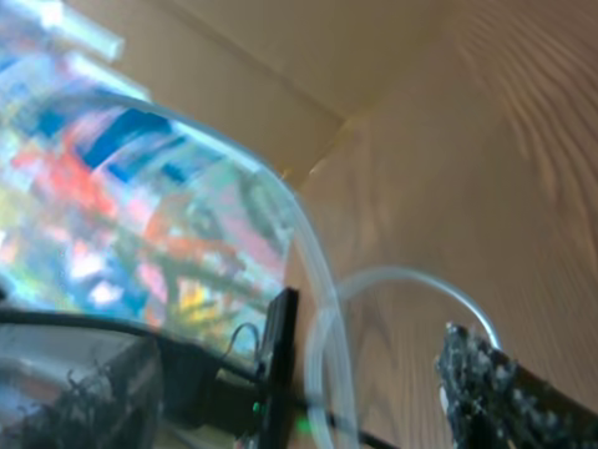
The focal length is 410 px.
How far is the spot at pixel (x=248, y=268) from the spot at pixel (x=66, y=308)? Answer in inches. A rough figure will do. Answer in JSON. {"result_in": 27}
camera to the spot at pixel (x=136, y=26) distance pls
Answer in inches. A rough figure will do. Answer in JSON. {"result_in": 30}
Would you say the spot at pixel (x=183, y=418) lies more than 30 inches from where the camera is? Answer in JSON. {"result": false}
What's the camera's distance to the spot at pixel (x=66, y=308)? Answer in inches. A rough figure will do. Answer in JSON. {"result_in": 53}
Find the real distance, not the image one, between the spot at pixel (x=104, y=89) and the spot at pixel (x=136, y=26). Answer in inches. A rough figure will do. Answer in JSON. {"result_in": 7}
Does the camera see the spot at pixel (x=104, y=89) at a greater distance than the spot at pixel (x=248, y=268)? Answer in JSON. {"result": false}
